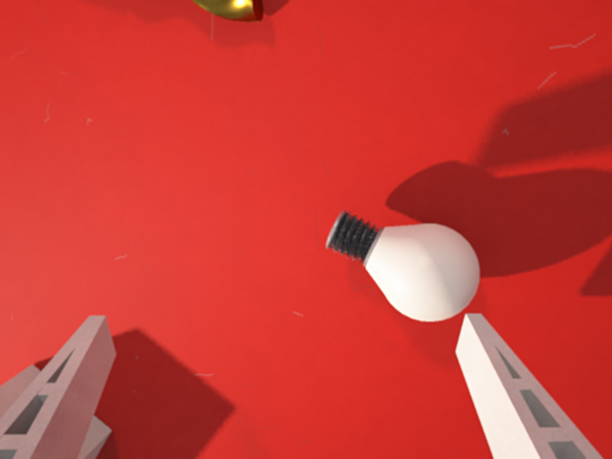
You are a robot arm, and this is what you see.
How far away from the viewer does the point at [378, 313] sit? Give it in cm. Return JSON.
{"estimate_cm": 14.7}
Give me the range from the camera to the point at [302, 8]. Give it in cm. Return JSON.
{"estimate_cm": 12.5}
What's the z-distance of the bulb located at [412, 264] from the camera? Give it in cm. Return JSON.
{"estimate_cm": 11.4}
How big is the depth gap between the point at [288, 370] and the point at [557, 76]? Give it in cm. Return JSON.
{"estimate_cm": 5.6}
